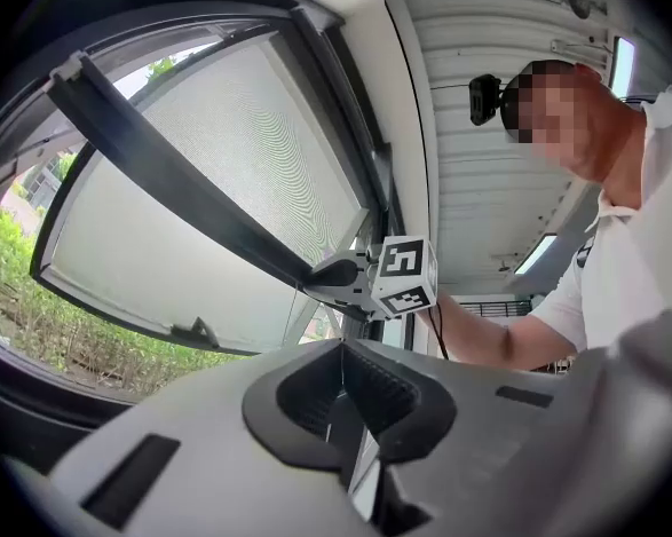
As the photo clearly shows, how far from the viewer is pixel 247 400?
0.051 metres

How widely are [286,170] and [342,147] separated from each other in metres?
0.234

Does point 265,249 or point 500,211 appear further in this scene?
point 500,211

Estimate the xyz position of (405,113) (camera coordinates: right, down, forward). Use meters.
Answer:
(0.470, -1.042, 0.868)

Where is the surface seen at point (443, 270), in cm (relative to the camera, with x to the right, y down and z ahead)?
(215.2, 6.9, 313.6)

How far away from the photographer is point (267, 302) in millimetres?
556

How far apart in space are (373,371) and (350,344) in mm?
25

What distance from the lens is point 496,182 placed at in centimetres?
129.8

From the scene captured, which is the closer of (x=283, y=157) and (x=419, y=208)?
(x=283, y=157)

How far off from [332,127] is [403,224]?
5.479 ft

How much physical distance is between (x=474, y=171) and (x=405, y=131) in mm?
934

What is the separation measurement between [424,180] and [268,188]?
143.6 cm

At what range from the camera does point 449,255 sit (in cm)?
266.7

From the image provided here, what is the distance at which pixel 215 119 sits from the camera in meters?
0.275

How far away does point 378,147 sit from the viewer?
3.640 ft

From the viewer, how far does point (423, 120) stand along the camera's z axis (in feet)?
3.072

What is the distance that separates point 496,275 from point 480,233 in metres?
1.727

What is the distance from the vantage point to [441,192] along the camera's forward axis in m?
1.644

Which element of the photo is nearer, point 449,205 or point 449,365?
point 449,365

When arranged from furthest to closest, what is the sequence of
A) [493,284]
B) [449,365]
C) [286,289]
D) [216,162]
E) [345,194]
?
[493,284]
[345,194]
[286,289]
[216,162]
[449,365]

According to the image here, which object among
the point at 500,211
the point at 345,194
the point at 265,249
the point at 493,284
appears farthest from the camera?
the point at 493,284

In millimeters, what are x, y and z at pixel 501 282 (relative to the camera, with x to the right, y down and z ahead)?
(3808, 381, 3066)

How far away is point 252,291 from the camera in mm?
502
